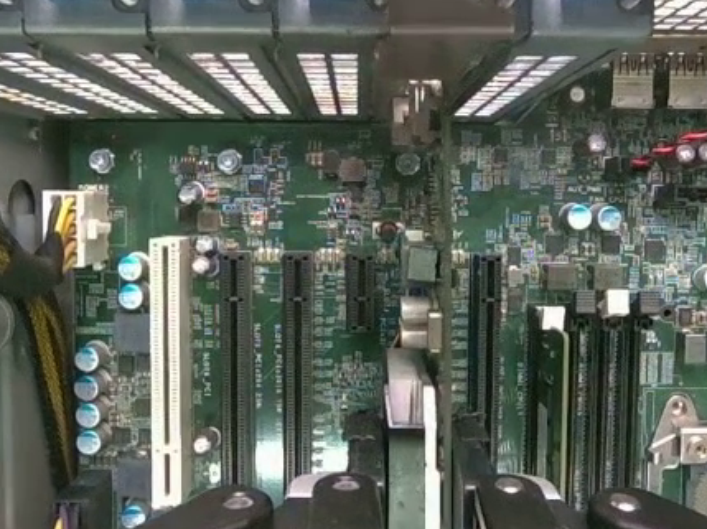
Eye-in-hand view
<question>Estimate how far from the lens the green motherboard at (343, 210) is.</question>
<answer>21.4 cm</answer>
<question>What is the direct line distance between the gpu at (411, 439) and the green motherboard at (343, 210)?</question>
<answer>9.8 cm</answer>
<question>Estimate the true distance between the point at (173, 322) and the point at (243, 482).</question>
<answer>6.0 cm</answer>
